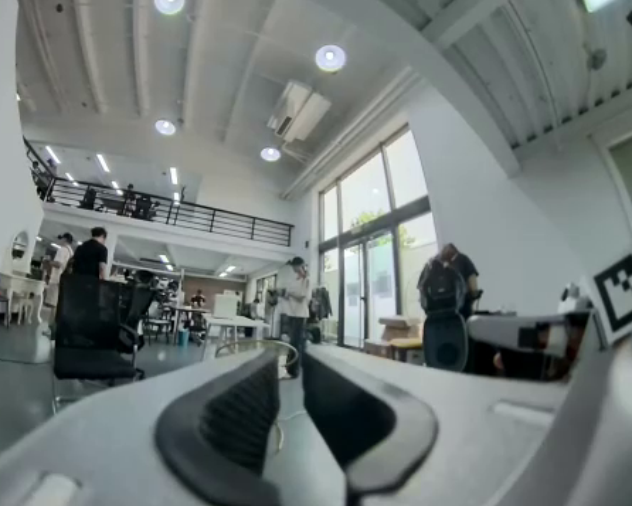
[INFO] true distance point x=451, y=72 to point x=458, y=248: 2.05 meters.
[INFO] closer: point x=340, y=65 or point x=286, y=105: Point x=340, y=65.
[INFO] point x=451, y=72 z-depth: 1.05 meters.
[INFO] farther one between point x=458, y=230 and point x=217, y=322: Point x=458, y=230.
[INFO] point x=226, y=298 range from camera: 2.20 meters.
